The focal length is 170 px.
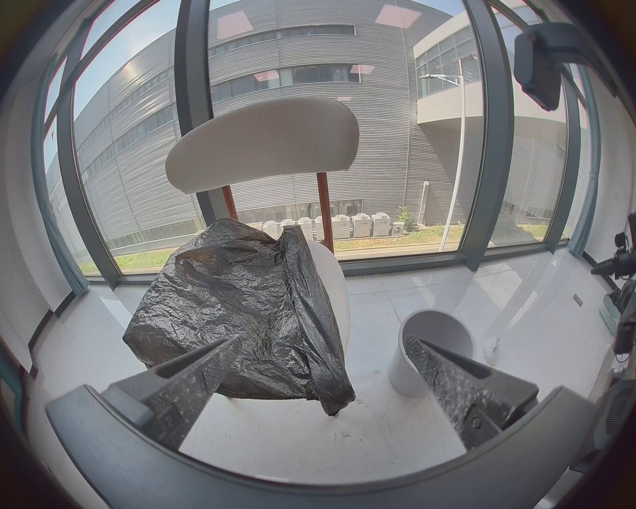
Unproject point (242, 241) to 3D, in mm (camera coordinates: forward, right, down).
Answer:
(342, -156, -28)

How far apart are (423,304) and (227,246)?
0.86 m

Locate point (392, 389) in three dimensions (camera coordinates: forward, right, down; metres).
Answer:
(0.462, 0.254, 0.457)

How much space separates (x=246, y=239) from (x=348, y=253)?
0.74 meters

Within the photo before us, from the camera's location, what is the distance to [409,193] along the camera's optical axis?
817mm

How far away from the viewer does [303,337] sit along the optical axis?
8.43 inches

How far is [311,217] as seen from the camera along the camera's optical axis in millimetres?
888

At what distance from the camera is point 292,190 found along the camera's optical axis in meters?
0.81

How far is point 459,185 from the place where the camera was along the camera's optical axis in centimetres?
77.5

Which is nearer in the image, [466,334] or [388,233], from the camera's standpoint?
[466,334]

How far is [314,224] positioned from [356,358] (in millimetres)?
661

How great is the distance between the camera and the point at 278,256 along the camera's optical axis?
35.3 centimetres

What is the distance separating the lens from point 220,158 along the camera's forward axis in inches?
13.38

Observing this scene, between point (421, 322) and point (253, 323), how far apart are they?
0.49 meters

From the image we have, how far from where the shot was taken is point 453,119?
0.52 meters

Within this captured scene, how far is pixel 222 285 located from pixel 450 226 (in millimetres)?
1216

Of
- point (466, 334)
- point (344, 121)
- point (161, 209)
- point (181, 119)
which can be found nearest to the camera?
point (344, 121)

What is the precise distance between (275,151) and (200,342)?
37.3 cm

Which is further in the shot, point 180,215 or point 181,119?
point 180,215

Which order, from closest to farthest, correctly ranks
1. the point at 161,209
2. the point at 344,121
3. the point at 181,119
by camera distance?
the point at 344,121, the point at 181,119, the point at 161,209

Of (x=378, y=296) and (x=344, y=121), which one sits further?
(x=378, y=296)

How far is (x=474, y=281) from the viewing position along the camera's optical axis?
0.82 m

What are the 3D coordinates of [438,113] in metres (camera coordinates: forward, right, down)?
(0.534, 0.545, -0.634)
